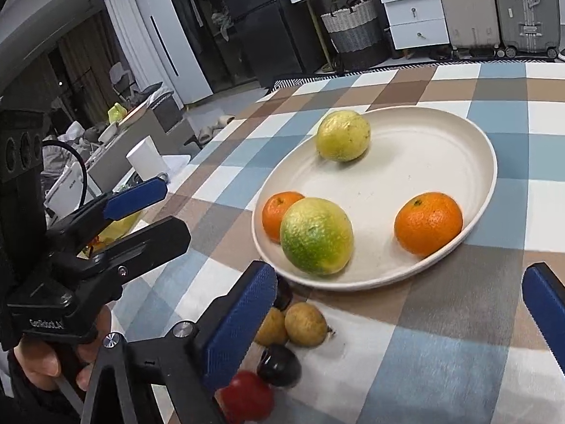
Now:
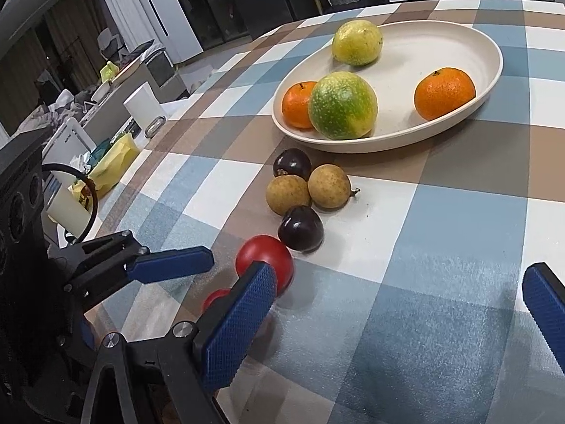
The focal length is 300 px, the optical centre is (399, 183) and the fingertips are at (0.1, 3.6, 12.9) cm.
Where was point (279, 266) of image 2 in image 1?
[258, 400]
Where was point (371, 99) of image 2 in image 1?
[344, 234]
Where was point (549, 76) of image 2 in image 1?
[551, 175]
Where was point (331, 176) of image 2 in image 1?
[305, 320]
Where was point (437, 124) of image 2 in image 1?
[414, 268]
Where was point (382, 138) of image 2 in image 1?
[355, 285]
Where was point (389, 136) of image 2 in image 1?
[362, 284]
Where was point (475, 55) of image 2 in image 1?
[468, 157]
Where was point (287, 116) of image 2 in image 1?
[267, 231]
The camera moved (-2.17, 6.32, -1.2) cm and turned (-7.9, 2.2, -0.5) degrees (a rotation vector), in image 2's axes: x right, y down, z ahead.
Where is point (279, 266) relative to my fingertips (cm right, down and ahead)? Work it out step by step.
Match in image 1: (258, 400)
Lens distortion: too large to triangulate
Depth ≈ 14.8 cm
Right of the camera ≈ -6.5 cm
Down from the camera ≈ 4.5 cm
From the fingertips = (right, down, depth) - fingertips = (-6.5, 4.5, 14.8) - (0.1, 3.6, 12.9) = (-6.6, 0.9, 1.9) cm
Would the fingertips close on that exact spot? no
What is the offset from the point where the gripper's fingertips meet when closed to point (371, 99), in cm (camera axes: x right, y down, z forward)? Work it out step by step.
Match in image 1: (344, 234)
Lens distortion: small
Corrected for the turn = (344, 234) rotated by (7.9, -2.2, 0.5) degrees = (333, 192)
Parallax in y = 192 - 99 = 93 px
Pixels from centre = 192 - 183 = 9 px
Depth = (focal length * move down - pixels from centre * move ahead) / parallax = (300 * 6.32 - 9 * (-1.2)) / 93 = (1896 - (-10.8)) / 93 = 1906.8 / 93 = 20.5 cm
Right of the camera ≈ -2.0 cm
Down from the camera ≈ -5.9 cm
From the fingertips = (right, down, depth) - fingertips = (-2.0, -5.9, 20.5) - (0.1, 3.6, 12.9) = (-2.1, -9.5, 7.6) cm
Would the fingertips close on that exact spot? no
